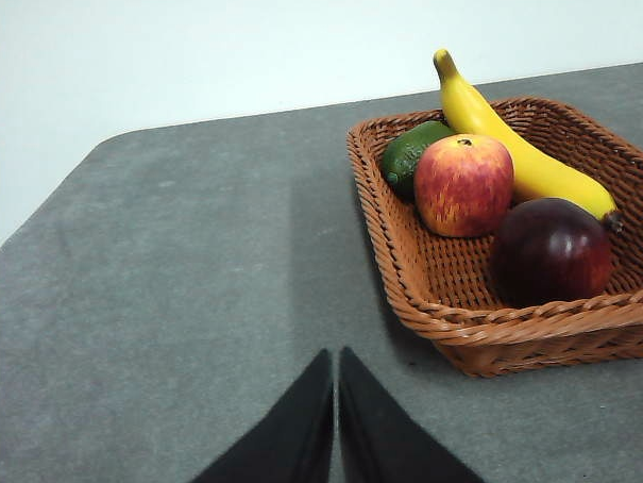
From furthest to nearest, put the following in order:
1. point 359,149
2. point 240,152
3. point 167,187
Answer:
1. point 240,152
2. point 167,187
3. point 359,149

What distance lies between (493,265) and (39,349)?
0.292 meters

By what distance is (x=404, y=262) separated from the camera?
9.93 inches

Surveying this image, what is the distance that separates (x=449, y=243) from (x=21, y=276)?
339mm

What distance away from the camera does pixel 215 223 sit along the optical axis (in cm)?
43.7

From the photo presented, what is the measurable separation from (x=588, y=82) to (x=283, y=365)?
615 mm

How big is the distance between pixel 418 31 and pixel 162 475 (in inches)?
24.55

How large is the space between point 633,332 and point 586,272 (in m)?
0.036

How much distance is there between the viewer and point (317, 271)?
1.168 feet

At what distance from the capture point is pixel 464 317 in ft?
0.682

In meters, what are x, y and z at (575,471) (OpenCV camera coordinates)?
(0.111, 0.101, 0.207)

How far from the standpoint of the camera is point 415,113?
1.459 ft

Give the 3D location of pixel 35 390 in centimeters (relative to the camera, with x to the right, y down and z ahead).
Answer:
(-16.7, 8.7, 28.8)

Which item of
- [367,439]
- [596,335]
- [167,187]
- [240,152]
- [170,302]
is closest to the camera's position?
[367,439]

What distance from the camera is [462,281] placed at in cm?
31.1

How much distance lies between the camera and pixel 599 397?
0.237 metres

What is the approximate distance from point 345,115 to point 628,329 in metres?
0.495

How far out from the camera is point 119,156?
62.5 centimetres

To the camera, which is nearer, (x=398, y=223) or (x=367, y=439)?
(x=367, y=439)

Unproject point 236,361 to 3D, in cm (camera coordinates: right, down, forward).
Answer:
(-5.1, 7.1, 28.9)

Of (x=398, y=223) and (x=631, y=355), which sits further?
(x=398, y=223)

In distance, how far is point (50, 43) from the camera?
0.633m

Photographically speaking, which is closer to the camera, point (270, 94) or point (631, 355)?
point (631, 355)
